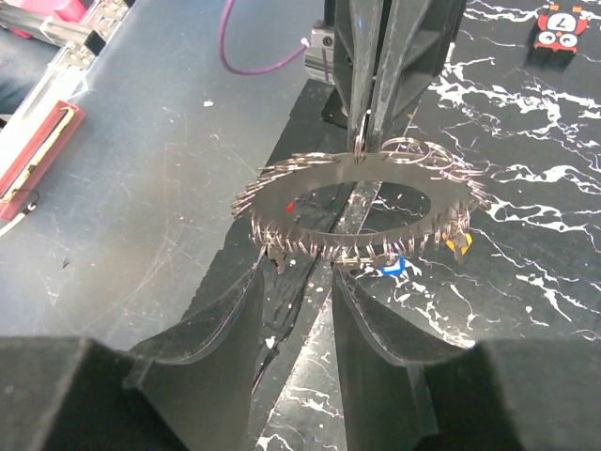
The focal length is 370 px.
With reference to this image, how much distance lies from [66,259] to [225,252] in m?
0.24

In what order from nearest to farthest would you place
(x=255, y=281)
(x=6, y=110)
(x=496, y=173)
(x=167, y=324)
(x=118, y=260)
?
(x=255, y=281) → (x=496, y=173) → (x=167, y=324) → (x=118, y=260) → (x=6, y=110)

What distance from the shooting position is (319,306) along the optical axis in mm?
425

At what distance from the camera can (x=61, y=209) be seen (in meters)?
0.54

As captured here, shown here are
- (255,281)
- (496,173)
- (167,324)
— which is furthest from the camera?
(167,324)

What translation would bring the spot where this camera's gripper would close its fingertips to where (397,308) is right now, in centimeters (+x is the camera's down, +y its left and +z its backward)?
(6.8, -10.8, -25.7)

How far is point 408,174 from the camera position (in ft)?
0.53

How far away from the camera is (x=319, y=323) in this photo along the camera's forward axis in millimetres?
419

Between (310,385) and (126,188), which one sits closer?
(310,385)

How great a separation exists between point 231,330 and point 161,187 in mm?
476

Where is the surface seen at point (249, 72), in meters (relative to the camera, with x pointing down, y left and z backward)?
(-0.232, 0.077, -0.545)

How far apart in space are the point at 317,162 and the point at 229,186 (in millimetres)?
347

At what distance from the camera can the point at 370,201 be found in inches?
17.74

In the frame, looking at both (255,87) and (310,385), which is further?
(255,87)

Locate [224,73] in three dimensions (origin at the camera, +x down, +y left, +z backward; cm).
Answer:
(-23.5, 11.5, -55.5)

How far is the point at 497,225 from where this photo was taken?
41.0 cm

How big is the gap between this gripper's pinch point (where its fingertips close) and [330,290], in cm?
28.6

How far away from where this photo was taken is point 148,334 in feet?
1.50

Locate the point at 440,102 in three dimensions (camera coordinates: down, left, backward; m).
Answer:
(-0.161, -0.179, -0.468)

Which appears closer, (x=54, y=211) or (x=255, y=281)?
(x=255, y=281)

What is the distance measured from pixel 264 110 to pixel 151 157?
0.18 metres

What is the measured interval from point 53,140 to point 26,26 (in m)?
0.31

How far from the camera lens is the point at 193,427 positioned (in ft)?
0.20

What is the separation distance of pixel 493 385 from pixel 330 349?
0.39m

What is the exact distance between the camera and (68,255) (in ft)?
1.70

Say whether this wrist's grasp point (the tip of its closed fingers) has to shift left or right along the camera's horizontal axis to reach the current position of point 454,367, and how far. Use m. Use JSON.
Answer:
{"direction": "right", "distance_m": 0.018}

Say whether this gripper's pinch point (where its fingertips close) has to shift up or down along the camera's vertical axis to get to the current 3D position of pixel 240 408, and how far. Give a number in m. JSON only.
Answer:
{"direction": "down", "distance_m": 0.027}
